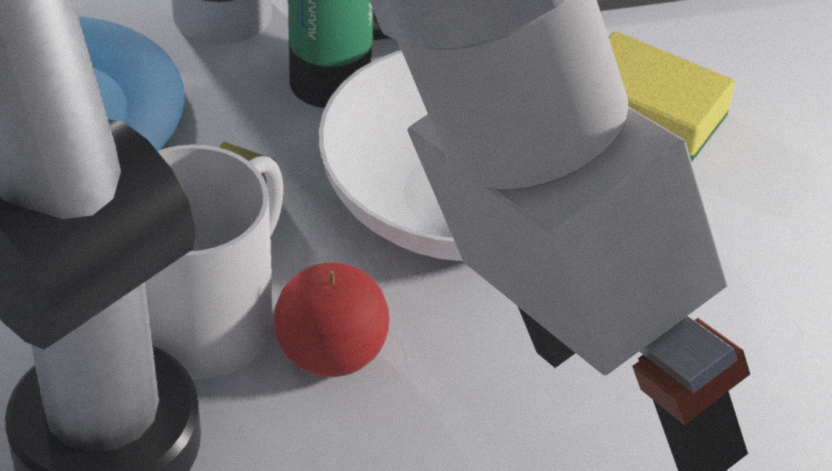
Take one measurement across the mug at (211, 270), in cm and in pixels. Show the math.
Real size: about 14.3 cm
Edge pixels: (203, 379), (221, 148)
Size in pixels = sqrt((221 - 203)^2 + (379 - 148)^2) = 232 px
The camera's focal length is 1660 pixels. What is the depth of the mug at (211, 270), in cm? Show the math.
Depth = focal length * real size / size in pixels = 1660 * 14.3 / 232 = 102.3 cm
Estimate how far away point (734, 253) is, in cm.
111.9
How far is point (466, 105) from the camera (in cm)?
47.1
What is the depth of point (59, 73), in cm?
77.8
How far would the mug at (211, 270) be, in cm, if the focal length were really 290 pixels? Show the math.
Depth = focal length * real size / size in pixels = 290 * 14.3 / 232 = 17.9 cm
